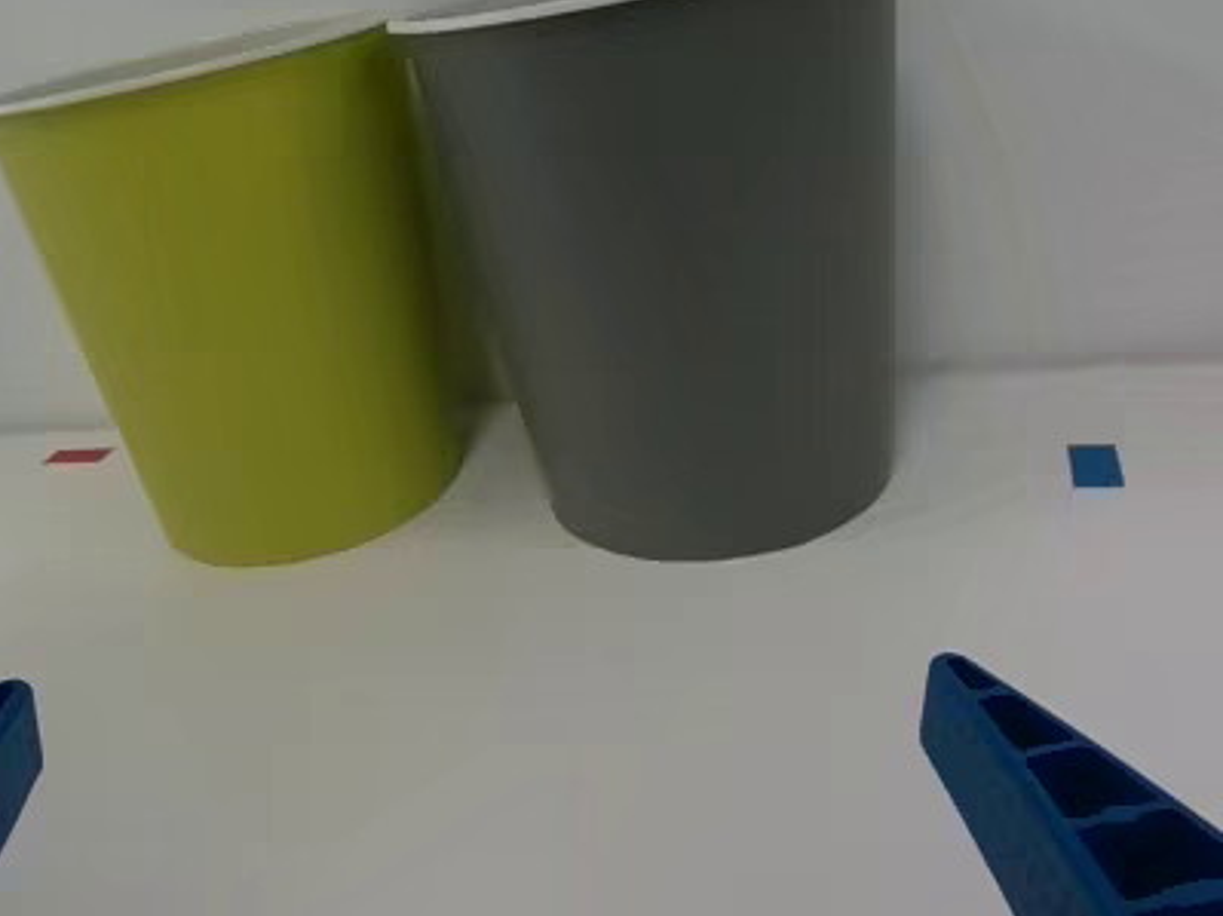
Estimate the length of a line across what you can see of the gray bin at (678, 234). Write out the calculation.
Real span ≈ 16.1 cm
Edges: (488, 300), (890, 215)
Span in the image = √((890 - 488)² + (300 - 215)²) = 411 px
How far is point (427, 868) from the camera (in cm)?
36.3
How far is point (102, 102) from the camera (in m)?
0.463
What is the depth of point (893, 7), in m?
0.441
